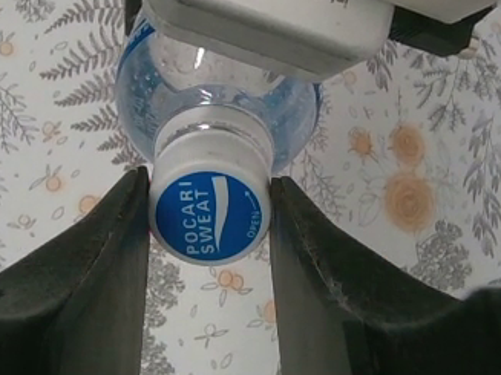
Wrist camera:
Measured along its longest side, the small white bottle cap is about 38 millimeters.
To grasp the small white bottle cap, the gripper must open about 26 millimeters.
In this image, the depth of the small white bottle cap is roughly 136 millimeters.
